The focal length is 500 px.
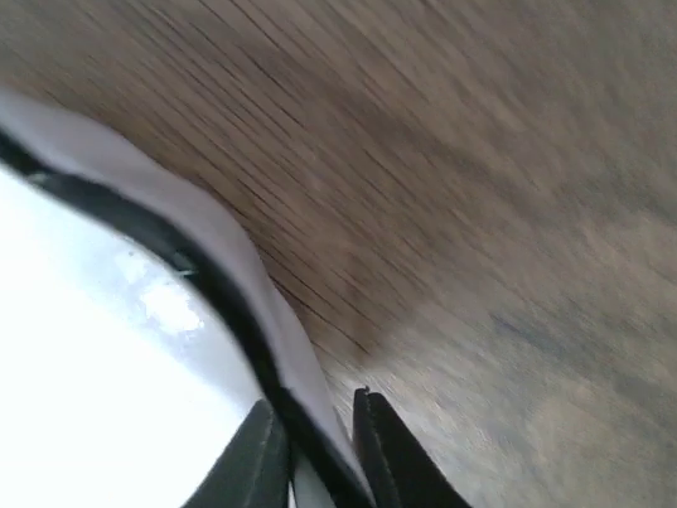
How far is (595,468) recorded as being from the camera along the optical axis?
4.42 inches

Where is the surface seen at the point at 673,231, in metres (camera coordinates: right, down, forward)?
(0.062, -0.004, 0.093)

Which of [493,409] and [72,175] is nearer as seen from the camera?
[72,175]

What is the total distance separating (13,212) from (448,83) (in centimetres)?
8.5

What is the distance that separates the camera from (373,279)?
3.89 inches

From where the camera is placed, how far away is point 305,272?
9.9 cm

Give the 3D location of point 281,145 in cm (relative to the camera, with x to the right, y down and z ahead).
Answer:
(-1.0, -2.0, 9.0)

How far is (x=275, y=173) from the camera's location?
0.092 meters

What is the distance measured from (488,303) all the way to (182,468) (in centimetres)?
7.9

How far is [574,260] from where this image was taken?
0.315ft

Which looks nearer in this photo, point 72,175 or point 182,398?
point 72,175

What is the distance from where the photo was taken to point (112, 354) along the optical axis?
0.336ft

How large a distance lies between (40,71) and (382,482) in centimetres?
9.0

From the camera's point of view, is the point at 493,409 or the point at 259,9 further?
the point at 493,409

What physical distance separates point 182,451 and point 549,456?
0.083 m

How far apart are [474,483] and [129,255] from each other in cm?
9.1

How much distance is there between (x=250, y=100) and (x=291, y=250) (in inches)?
1.15

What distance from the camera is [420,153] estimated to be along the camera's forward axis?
9.0 centimetres

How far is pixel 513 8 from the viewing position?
8.1cm

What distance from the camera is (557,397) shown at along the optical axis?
10.6 cm

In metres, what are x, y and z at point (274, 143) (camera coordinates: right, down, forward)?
(-0.012, -0.020, 0.090)
